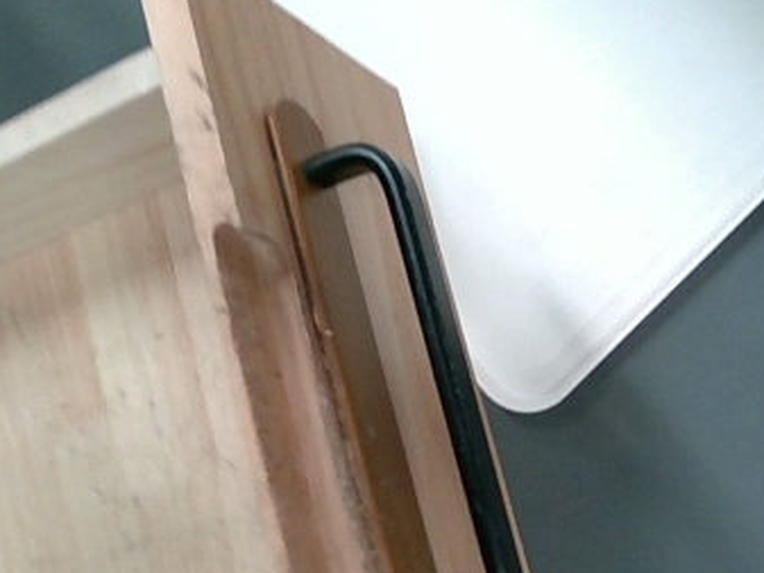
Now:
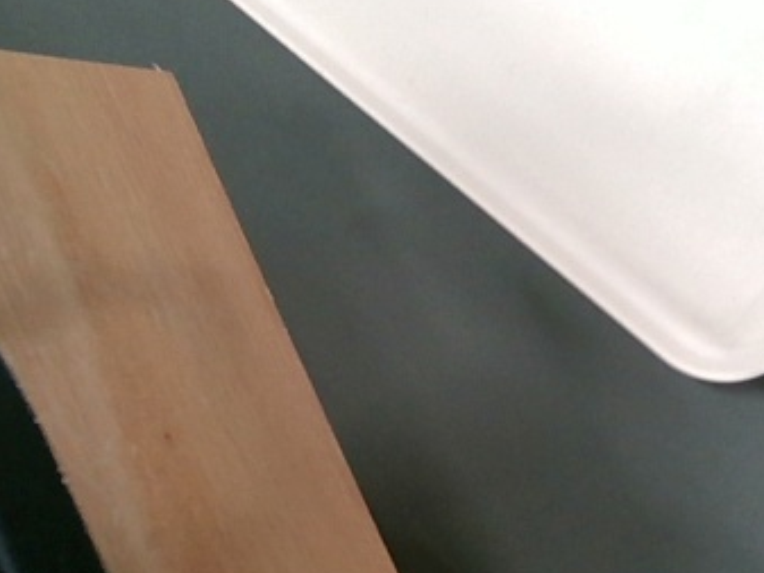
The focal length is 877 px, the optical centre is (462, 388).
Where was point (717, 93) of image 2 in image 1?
[538, 236]
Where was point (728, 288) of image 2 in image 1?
[529, 356]
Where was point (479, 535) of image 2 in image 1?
hidden
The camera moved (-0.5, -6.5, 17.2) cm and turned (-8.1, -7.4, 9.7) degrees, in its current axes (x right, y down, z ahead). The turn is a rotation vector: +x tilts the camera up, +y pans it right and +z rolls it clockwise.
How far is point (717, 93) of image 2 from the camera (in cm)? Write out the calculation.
Match in image 1: (538, 236)
Lens distortion: small
With the camera's turn undone = (538, 236) rotated by (8.1, 7.4, -9.7) degrees = (619, 79)
Shift in x = 619 - 717 = -98 px
Pixels from centre = 619 - 462 = 157 px
Depth = (focal length * move right - pixels from centre * move ahead) / shift = (877 * (-0.5) - 157 * 17.2) / (-98) = (-438.5 - 2700.4) / (-98) = -3138.9 / (-98) = 32.0 cm
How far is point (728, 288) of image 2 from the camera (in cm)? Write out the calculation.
Match in image 1: (529, 356)
Lens distortion: small
With the camera's turn undone = (529, 356) rotated by (8.1, 7.4, -9.7) degrees = (629, 208)
Shift in x = 629 - 728 = -99 px
Pixels from centre = 629 - 462 = 167 px
Depth = (focal length * move right - pixels from centre * move ahead) / shift = (877 * (-0.5) - 167 * 17.2) / (-99) = (-438.5 - 2872.4) / (-99) = -3310.9 / (-99) = 33.4 cm
